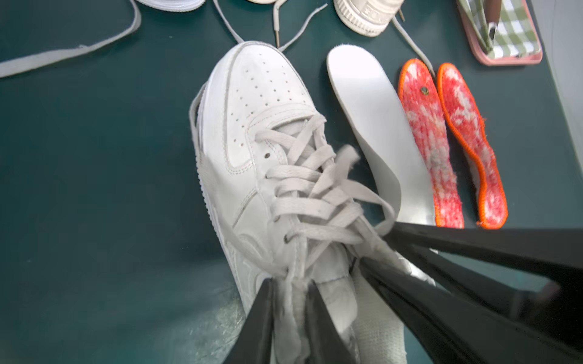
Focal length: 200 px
<question>Quick one: depth of the point at (x=119, y=308)?</question>
<answer>14.2 cm</answer>
<question>Next, the distance between the point at (x=393, y=188) and the point at (x=71, y=192).</question>
<answer>27.1 cm</answer>
<question>Please determine whether the point at (x=379, y=111) is closer to the camera than the point at (x=481, y=216).</question>
<answer>yes</answer>
<question>Estimate how far from the lens the point at (x=224, y=63) is.</question>
<answer>14.3 cm</answer>
